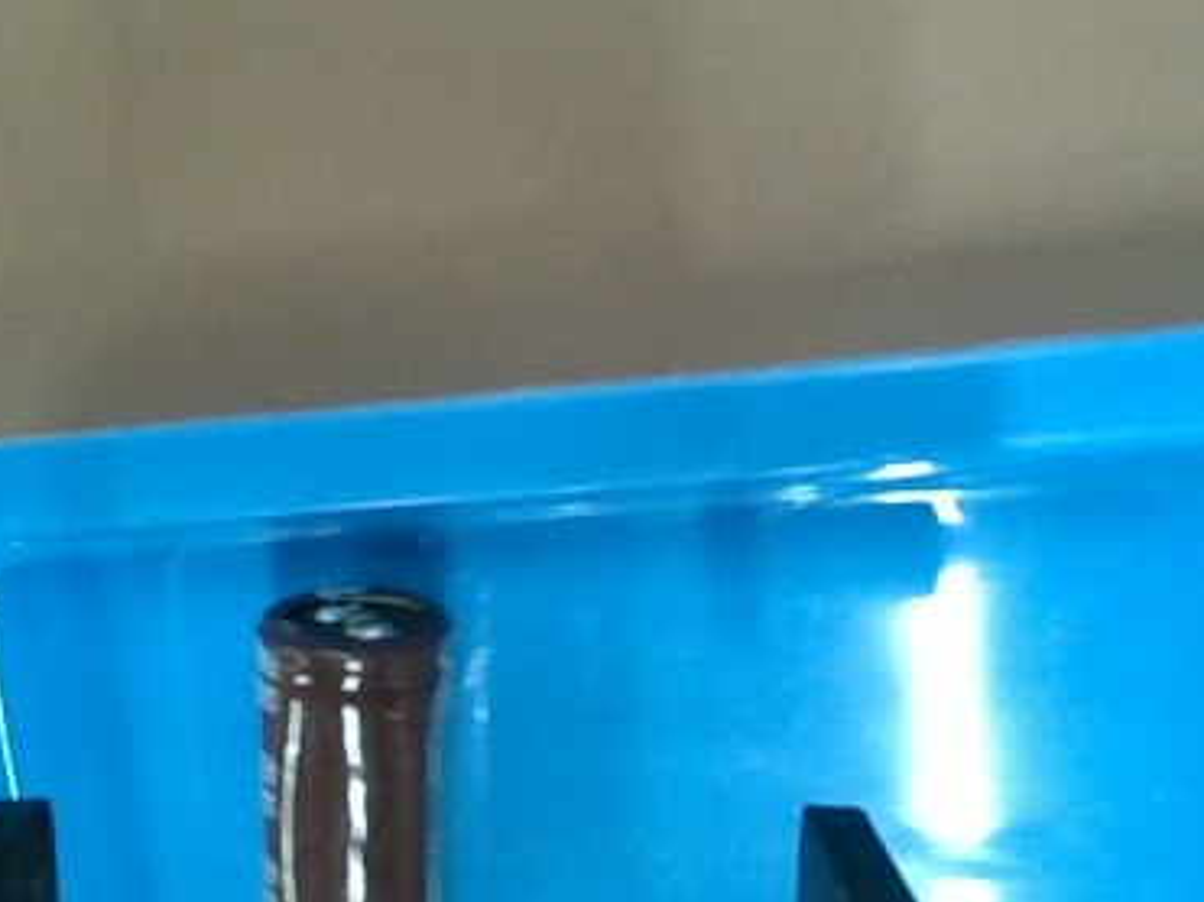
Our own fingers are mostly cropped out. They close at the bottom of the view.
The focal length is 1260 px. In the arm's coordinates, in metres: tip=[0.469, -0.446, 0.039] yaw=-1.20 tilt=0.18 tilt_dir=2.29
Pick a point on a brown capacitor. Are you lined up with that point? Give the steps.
Brown capacitor: at (352, 812)
Going straight down, the gripper lands at: (489, 736)
Gap right in the image ≈ -0.017 m
Gap up in the image ≈ -0.003 m
Image right, in the arm's axes = (cos(yaw), sin(yaw)) = (cos(-1.20), sin(-1.20)) = (0.362, -0.932)
Image up, in the arm's axes = (-sin(yaw), cos(yaw)) = (0.932, 0.362)
Move = gap right · image right + gap up · image up = -0.017 · (0.362, -0.932) + (-0.003) · (0.932, 0.362) = (-0.009, 0.015) m
Goal = tip + move = (0.469, -0.446) + (-0.009, 0.015) = (0.460, -0.431) m
Distance to move = √((-0.009)² + 0.015²) = 0.017 m
Lined up (within 0.02 m)? 0.017 < 0.02, so yes
